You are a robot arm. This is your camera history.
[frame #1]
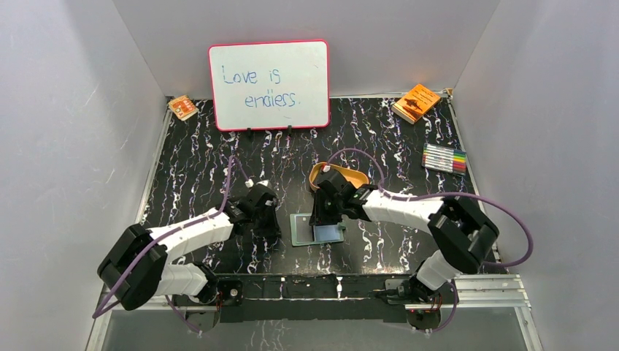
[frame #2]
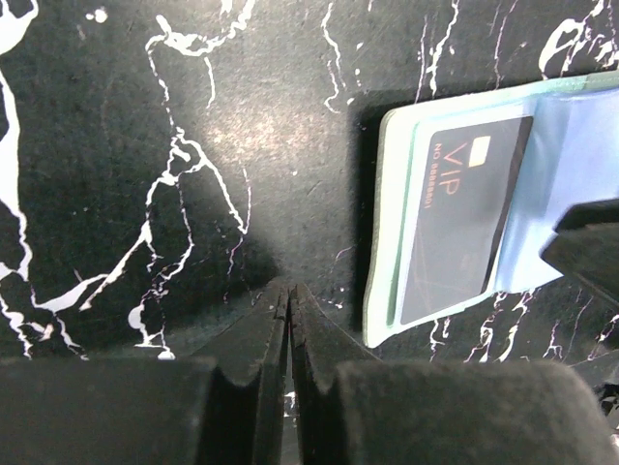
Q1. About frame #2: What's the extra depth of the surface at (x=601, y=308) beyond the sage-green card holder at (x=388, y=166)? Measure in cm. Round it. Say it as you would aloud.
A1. Fourteen centimetres.

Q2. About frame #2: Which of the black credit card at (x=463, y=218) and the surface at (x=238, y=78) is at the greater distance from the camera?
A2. The black credit card at (x=463, y=218).

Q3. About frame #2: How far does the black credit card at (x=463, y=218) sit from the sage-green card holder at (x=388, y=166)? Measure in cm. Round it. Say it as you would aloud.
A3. Five centimetres.

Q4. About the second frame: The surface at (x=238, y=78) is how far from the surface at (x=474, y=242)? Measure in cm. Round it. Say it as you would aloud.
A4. Twelve centimetres.

